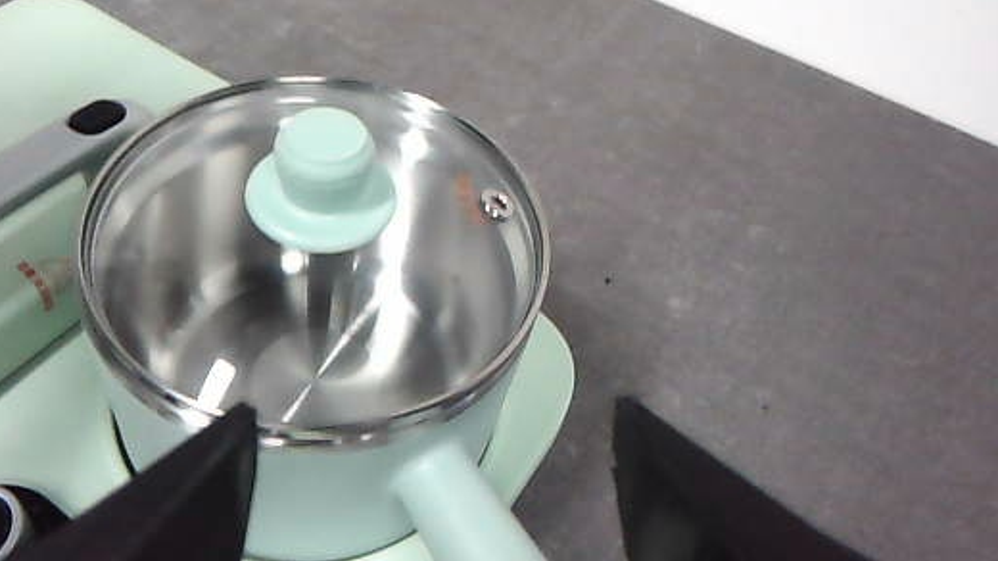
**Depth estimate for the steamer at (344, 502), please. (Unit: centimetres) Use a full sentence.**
From the lens, the steamer at (344, 502) is about 27.7 cm away.

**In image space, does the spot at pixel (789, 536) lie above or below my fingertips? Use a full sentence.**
In the camera image, the spot at pixel (789, 536) is below the fingertips.

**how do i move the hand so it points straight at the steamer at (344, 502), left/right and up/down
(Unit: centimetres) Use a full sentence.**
Lining the jaws up with the steamer at (344, 502) requires a translation of 2.9 cm to the left and 11.1 cm down.

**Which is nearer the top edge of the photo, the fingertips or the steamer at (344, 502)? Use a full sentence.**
The fingertips are closer to the top edge than the steamer at (344, 502).

